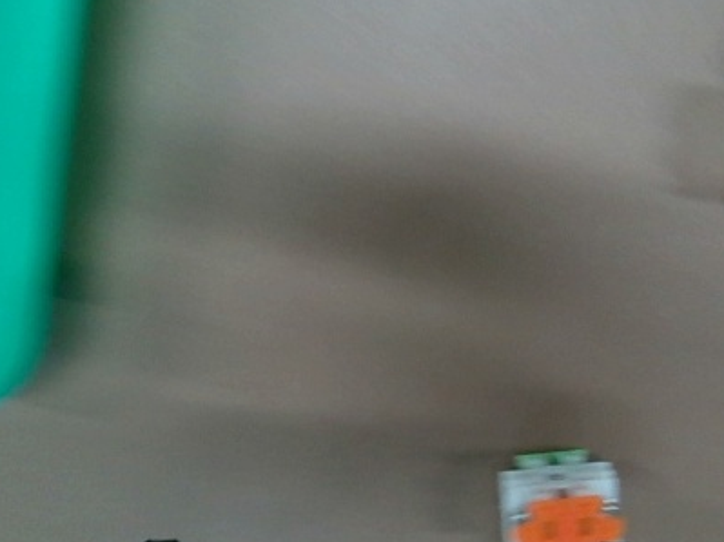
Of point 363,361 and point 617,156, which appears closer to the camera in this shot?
point 617,156

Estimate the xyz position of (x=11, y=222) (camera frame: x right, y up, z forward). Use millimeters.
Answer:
(-94, 13, 201)

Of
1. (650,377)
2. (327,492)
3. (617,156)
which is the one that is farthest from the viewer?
(327,492)

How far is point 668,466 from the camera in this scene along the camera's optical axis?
242 millimetres

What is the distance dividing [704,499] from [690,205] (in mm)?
112

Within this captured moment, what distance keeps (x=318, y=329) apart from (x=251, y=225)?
0.040 meters

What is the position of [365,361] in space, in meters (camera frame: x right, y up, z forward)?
(0.002, -0.031, 0.239)

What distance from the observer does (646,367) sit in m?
0.231

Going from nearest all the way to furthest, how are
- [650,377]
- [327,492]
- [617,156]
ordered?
1. [617,156]
2. [650,377]
3. [327,492]

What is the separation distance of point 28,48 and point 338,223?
0.311ft

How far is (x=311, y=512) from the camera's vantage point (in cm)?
25.9

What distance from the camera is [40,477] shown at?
263mm

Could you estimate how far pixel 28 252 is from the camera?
7.98 inches

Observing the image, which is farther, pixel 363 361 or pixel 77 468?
pixel 77 468

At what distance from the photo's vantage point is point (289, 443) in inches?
9.88

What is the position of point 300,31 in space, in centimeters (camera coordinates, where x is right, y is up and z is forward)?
(-1.7, 6.9, 20.9)

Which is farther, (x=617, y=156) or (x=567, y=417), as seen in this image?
(x=567, y=417)

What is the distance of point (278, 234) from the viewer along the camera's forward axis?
8.98 inches

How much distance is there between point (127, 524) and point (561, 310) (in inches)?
6.96

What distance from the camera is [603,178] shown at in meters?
0.214

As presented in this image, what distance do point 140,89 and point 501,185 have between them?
0.112 metres

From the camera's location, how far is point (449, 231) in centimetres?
22.3

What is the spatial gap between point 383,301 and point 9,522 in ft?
0.541
